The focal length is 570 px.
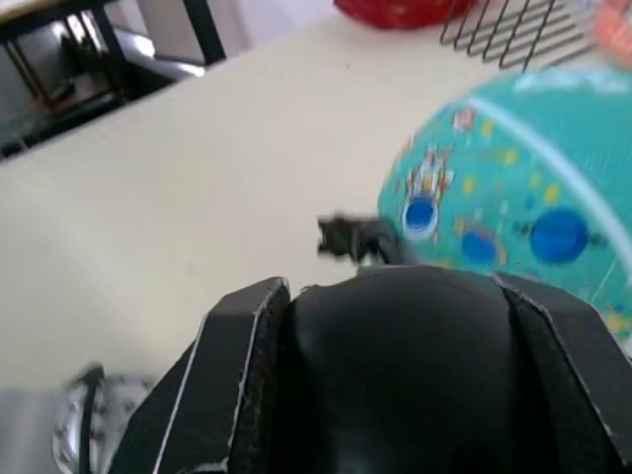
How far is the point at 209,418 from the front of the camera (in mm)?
62

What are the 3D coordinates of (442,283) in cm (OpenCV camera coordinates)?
(1.9, 0.7, 8.5)

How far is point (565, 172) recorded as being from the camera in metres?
0.22

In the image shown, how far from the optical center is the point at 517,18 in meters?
0.72

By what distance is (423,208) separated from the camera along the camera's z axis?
0.25 metres

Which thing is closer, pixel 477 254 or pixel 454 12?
pixel 477 254

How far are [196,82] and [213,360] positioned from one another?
0.80m

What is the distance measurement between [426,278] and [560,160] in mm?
166

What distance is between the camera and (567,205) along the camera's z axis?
0.22 meters

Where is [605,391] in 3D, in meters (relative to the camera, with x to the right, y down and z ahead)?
(0.032, 0.017, 0.062)

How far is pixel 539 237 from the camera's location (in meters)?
0.23

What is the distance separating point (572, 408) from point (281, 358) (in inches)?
1.52

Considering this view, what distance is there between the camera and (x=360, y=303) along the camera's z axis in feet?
0.26

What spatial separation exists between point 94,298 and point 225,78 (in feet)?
1.43

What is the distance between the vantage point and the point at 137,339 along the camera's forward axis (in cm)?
42.0

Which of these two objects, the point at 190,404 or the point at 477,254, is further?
the point at 477,254

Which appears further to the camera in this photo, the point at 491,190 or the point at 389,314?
the point at 491,190

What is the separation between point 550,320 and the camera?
74mm

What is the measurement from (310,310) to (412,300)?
0.01m

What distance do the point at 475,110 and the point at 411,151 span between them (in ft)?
0.12

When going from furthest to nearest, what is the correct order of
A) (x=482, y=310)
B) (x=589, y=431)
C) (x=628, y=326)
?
(x=628, y=326)
(x=482, y=310)
(x=589, y=431)

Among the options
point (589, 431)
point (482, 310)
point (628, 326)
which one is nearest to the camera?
point (589, 431)

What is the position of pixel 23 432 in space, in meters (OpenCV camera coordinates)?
(-0.131, 0.088, 0.251)
